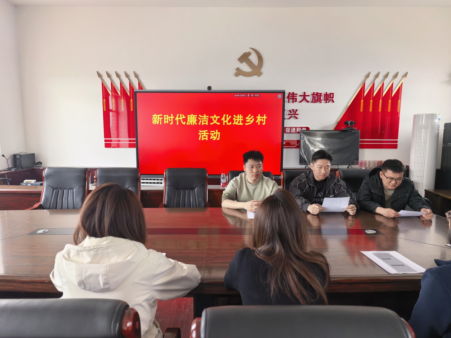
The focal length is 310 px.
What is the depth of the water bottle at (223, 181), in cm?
384.3
